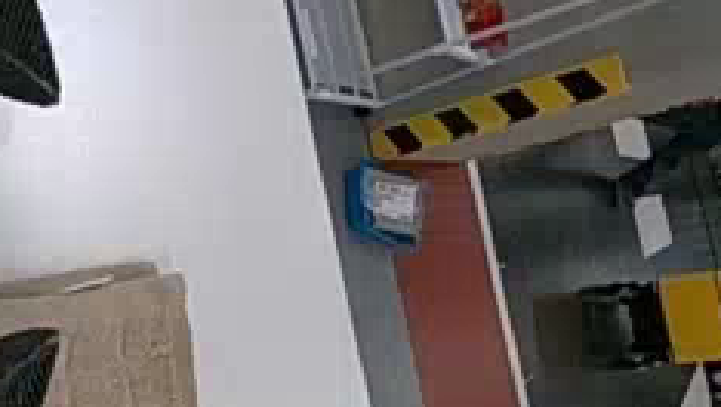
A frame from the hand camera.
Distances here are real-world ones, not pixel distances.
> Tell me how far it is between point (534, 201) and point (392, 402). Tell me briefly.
6.7 ft
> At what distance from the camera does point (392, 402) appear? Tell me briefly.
Close to 6.6 ft.
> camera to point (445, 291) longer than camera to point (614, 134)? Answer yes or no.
No.
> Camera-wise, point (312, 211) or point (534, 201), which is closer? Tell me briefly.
Point (312, 211), I think.
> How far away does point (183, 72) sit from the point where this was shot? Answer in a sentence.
That's 1.3 ft.
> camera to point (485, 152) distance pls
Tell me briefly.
8.8 ft from the camera.
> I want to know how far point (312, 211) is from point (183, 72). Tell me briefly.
~0.4 ft
